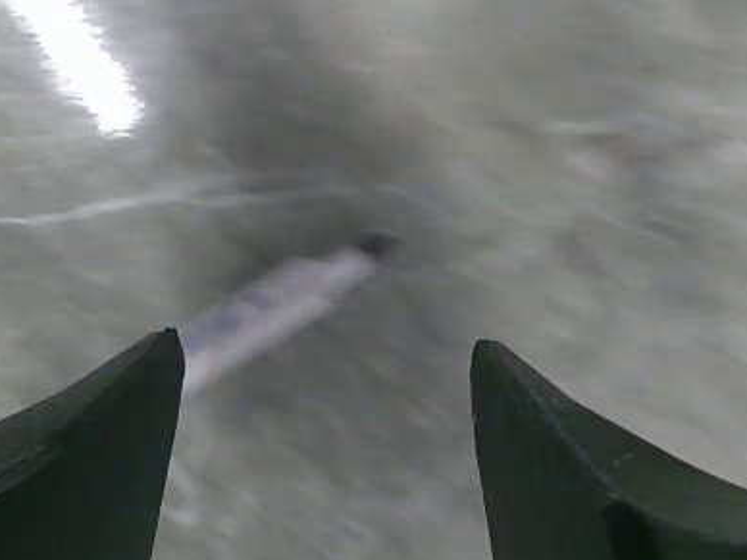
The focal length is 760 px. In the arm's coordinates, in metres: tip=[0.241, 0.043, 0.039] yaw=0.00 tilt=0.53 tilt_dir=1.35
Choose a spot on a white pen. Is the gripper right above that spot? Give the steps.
White pen: pixel (303, 289)
Where the gripper would land: (315, 285)
Gap right in the picture ≈ -0.003 m
Gap up in the picture ≈ -0.001 m
Picture right, in the arm's axes = (cos(yaw), sin(yaw)) = (cos(0.00), sin(0.00)) = (1.000, 0.000)
Picture up, in the arm's axes = (-sin(yaw), cos(yaw)) = (0.000, 1.000)
Move = gap right × picture right + gap up × picture up = -0.003 × (1.000, 0.000) + (-0.001) × (0.000, 1.000) = (-0.003, -0.001) m
Target = tip + move = (0.241, 0.043) + (-0.003, -0.001) = (0.238, 0.042) m
Length of the move = √((-0.003)² + (-0.001)²) = 0.003 m
Lined up (within 0.02 m)? 0.003 < 0.02, so yes
